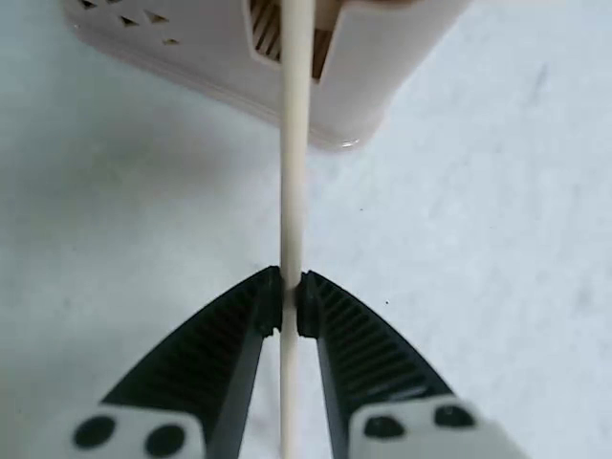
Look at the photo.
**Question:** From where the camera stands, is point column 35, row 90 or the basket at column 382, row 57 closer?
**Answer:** the basket at column 382, row 57

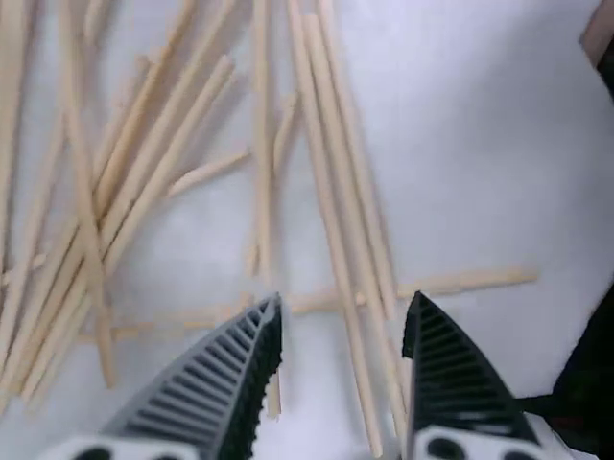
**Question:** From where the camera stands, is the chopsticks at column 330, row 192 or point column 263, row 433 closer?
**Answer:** the chopsticks at column 330, row 192

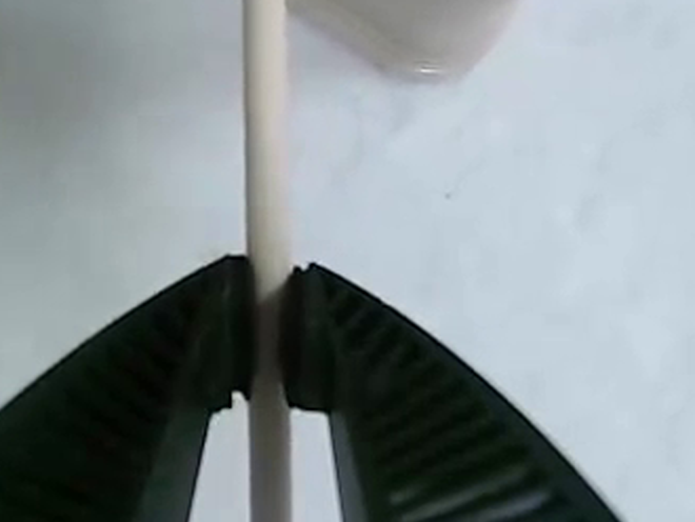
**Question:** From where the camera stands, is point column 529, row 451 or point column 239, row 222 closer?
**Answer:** point column 529, row 451

